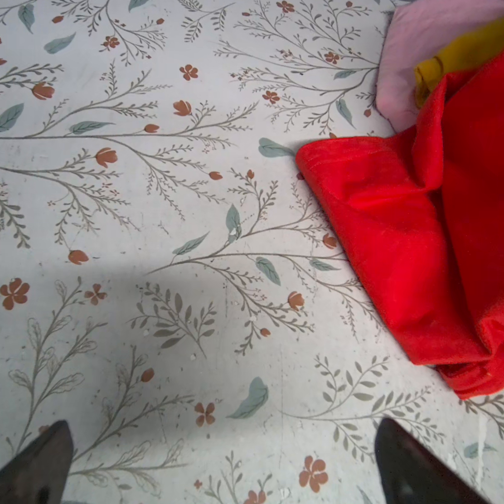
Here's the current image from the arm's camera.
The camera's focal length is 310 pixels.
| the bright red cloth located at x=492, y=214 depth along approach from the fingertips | 12.1 centimetres |
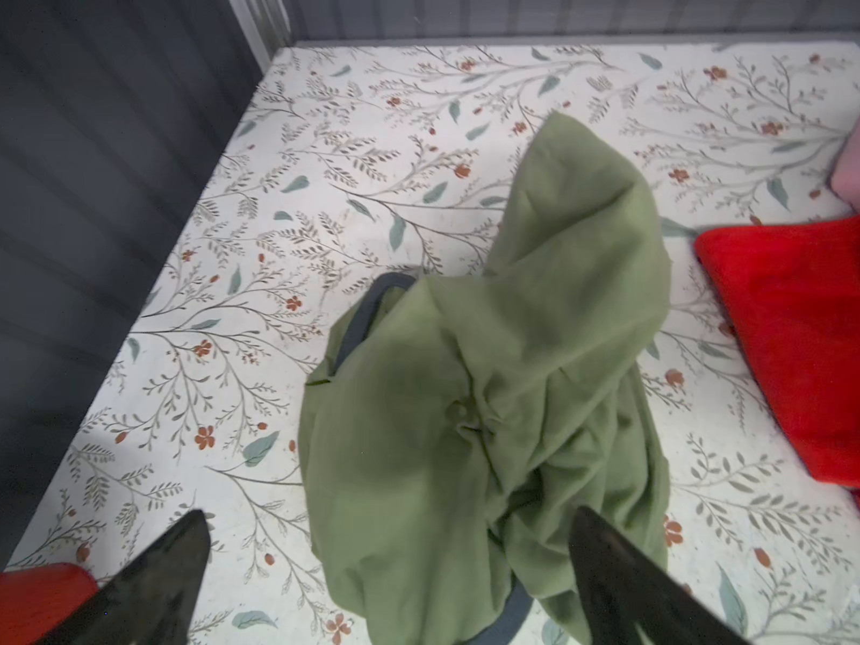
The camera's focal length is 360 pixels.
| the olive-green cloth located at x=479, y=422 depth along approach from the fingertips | 8.0 centimetres |
